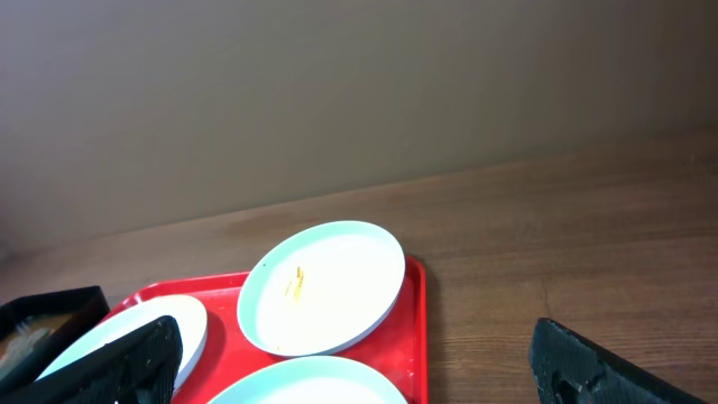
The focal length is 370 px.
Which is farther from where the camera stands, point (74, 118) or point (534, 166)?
point (74, 118)

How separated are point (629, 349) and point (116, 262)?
0.713 m

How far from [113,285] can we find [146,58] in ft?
1.194

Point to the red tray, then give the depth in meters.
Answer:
(413, 326), 0.328 meters

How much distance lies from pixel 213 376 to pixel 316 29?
1.534 ft

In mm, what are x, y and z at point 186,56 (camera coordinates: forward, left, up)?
(578, 270, 230)

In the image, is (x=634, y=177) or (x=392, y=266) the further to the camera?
(x=634, y=177)

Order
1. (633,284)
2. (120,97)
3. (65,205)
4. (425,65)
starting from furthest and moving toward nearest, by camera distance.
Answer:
(65,205) > (120,97) > (425,65) > (633,284)

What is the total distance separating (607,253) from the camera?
0.349 m

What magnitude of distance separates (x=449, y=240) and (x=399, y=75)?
0.884ft

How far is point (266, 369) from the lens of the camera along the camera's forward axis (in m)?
0.301

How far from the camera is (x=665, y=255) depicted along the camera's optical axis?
328mm

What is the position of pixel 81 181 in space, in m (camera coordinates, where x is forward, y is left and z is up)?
(0.721, 0.549, 0.039)

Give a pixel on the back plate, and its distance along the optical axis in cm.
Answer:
[323, 285], 40.1 cm

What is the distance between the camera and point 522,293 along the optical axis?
1.089 feet

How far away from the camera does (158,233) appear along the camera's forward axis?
0.691 meters

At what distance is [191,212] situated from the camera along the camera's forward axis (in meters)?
0.723

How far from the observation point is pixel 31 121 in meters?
0.670

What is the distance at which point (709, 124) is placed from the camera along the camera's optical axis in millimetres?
523
